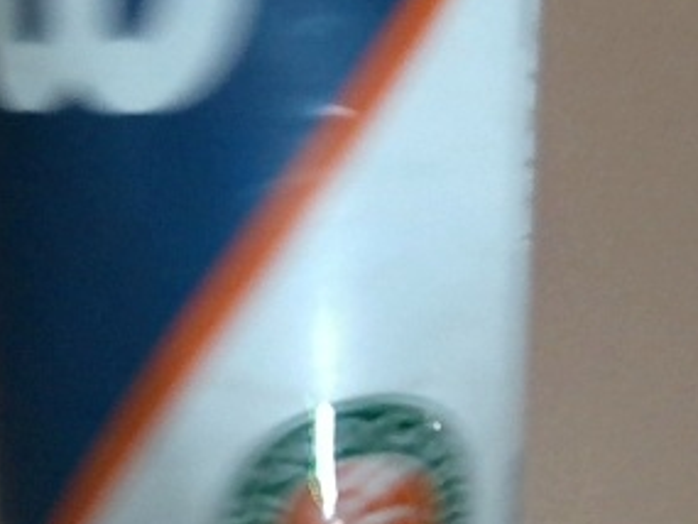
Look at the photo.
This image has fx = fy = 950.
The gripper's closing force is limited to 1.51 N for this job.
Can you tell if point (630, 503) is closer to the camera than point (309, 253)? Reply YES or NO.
NO
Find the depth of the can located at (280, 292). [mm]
95 millimetres
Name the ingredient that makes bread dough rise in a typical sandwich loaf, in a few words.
Yeast
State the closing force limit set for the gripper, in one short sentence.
The closing force is limited to 1.51 N.
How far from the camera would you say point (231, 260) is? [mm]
94 millimetres
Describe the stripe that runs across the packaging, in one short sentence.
A diagonal orange stripe separates a dark blue area from a white one.
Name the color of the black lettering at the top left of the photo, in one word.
White
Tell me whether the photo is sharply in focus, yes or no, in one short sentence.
No, the photo is blurry.
